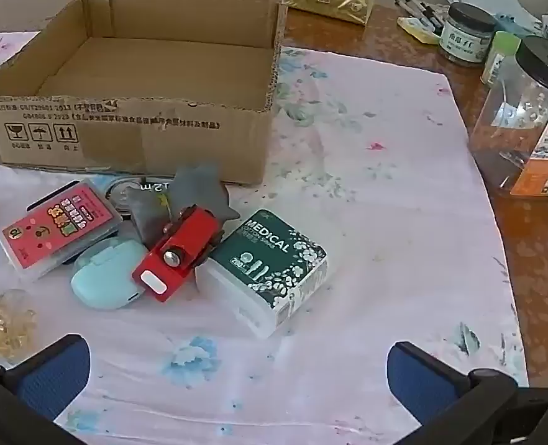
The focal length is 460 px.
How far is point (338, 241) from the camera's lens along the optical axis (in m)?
0.357

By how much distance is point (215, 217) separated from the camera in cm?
32.0

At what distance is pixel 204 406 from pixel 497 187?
34.2 cm

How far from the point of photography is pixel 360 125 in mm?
466

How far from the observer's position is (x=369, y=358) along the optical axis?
0.293 meters

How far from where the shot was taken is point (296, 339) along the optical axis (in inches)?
11.71

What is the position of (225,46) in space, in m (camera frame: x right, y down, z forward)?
(-0.056, -0.213, 0.532)

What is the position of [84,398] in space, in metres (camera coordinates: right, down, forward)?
(-0.114, 0.107, 0.251)

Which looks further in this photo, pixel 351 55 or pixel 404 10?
pixel 404 10

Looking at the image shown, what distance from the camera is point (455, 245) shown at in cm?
36.9

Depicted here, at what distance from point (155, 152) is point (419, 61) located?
413mm

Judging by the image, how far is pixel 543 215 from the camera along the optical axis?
416 millimetres

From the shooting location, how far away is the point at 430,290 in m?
0.335

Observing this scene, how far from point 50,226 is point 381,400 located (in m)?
0.260

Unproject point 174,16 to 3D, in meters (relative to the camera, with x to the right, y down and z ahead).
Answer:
(-0.115, -0.248, 0.508)

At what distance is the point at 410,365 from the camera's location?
11.5cm

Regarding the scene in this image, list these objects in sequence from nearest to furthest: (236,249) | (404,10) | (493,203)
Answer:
(236,249), (493,203), (404,10)

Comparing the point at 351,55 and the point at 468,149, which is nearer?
the point at 468,149

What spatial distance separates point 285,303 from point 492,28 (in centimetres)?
52.6

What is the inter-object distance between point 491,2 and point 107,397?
1403mm

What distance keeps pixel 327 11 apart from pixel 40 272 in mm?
556

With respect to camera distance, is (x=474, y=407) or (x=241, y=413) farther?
(x=241, y=413)

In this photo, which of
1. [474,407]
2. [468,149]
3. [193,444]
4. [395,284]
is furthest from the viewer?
[468,149]
